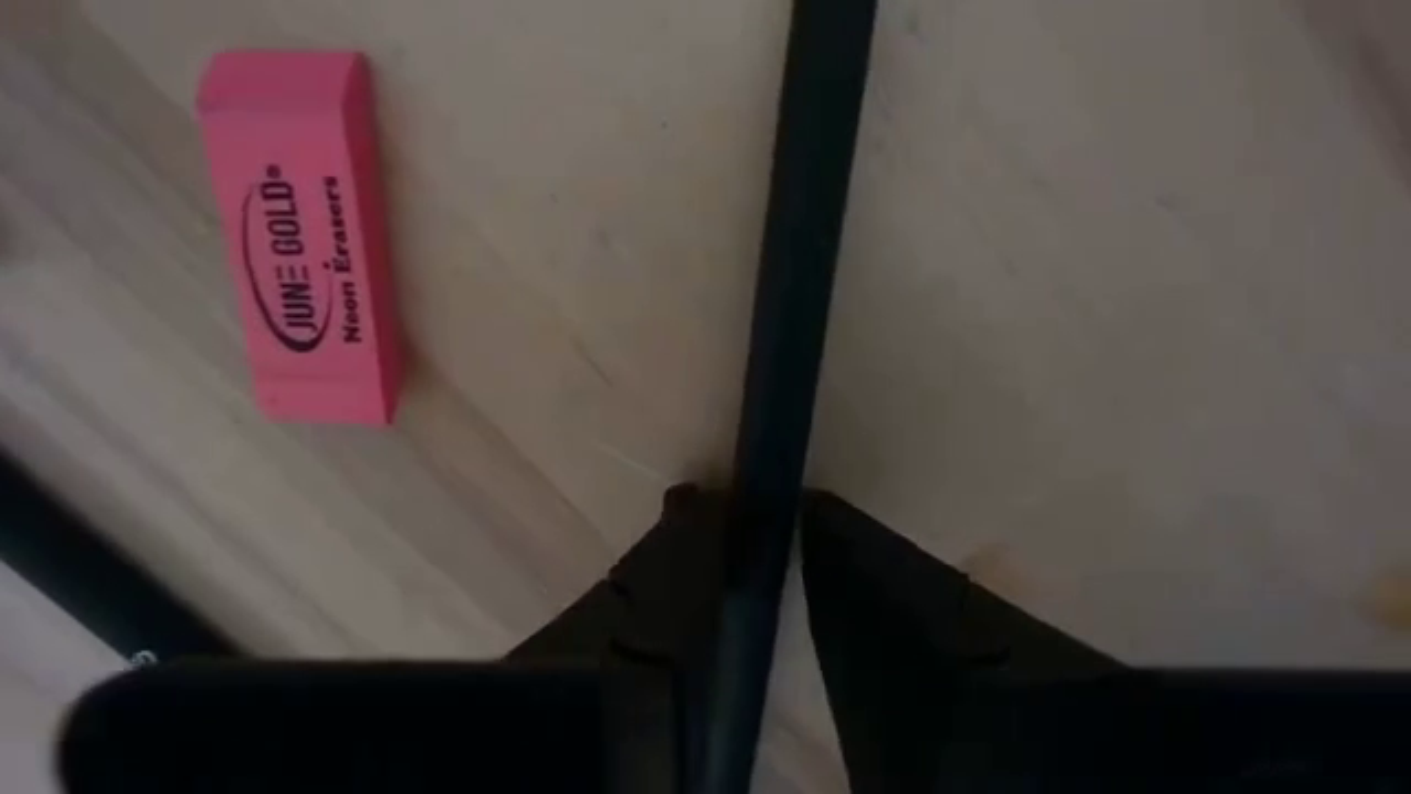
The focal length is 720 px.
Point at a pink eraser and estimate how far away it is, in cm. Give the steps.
Location: (300, 230)
Endpoints: (278, 52), (324, 422)
Size in the image = √((324 − 278)² + (422 − 52)²) = 373 px
Physical size ≈ 4.7 cm
Distance from the camera = focal length × physical size / size in the image = 720 × 4.7 / 373 = 9.1 cm
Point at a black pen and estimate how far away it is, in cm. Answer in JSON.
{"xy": [777, 331], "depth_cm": 9.2}
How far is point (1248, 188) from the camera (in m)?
0.087
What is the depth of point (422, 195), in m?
0.094
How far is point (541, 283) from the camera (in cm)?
9.6
